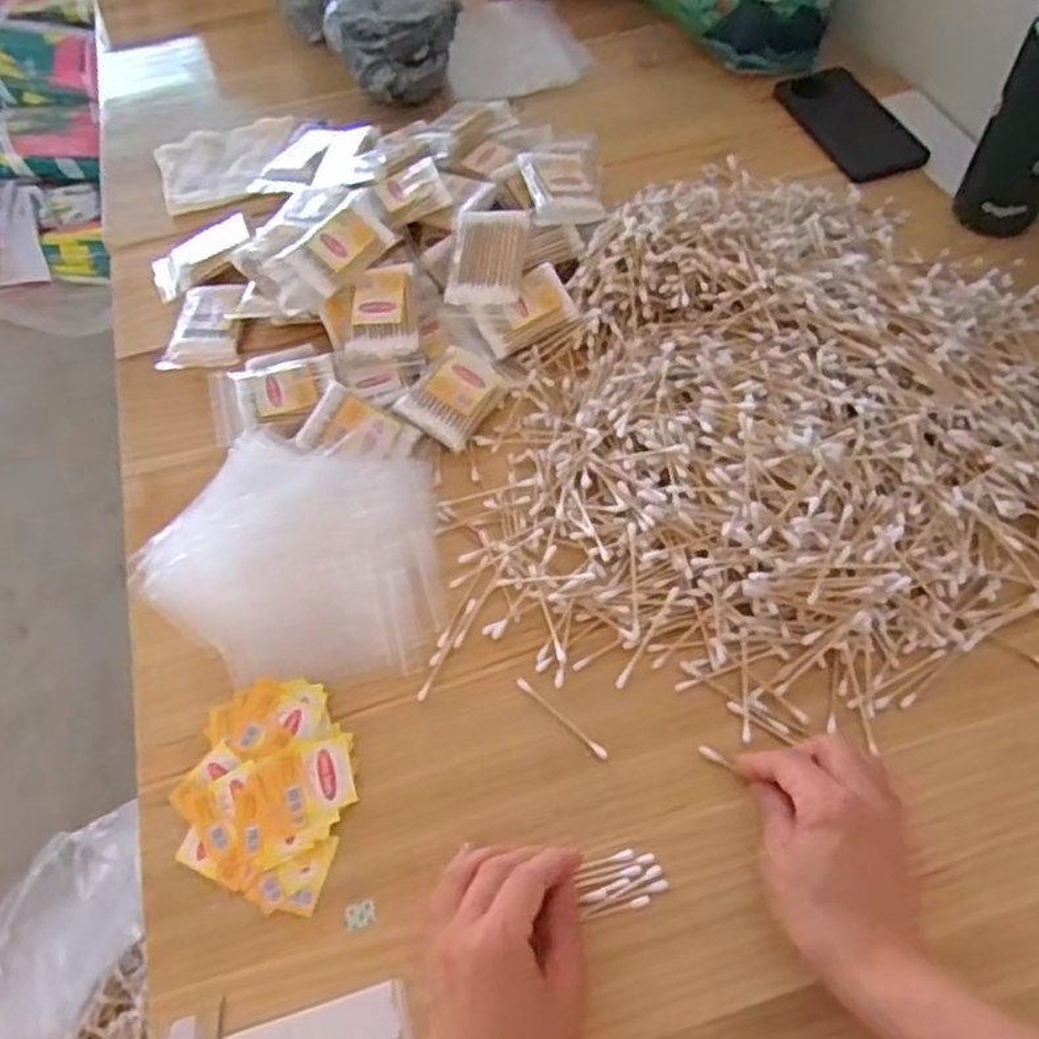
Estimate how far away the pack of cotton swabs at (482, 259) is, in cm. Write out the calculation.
Endpoints: (487, 211), (487, 305)
Actual size ≈ 7.4 cm
Size in the image = 305 - 211 = 94 px
Focal length ≈ 850 px
Depth = focal length * actual size / size in the image = 850 * 7.4 / 94 = 66.9 cm
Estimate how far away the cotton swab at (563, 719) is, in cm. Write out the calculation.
Endpoints: (517, 679), (608, 760)
Actual size ≈ 7.3 cm
Size in the image = sqrt((608 - 517)^2 + (760 - 679)^2) = 122 px
Depth = focal length * actual size / size in the image = 850 * 7.3 / 122 = 50.9 cm
